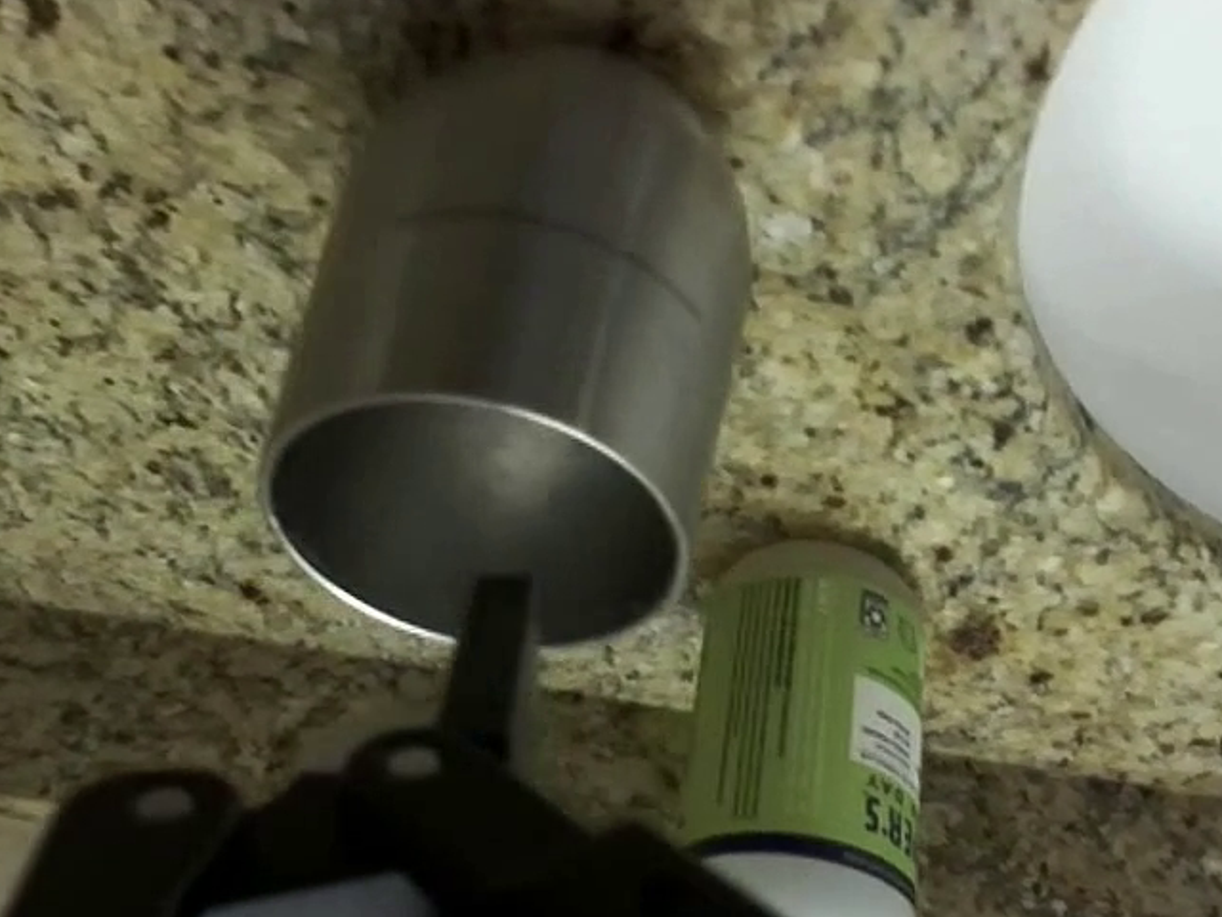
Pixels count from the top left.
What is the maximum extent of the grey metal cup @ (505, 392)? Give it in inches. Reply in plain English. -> Taking its longest dimension, the grey metal cup @ (505, 392) measures about 4.9 inches.
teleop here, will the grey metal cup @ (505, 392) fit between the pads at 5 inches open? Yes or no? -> Yes.
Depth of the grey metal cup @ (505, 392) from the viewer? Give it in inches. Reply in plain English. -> The z-distance from the camera to the grey metal cup @ (505, 392) is 9.1 inches.
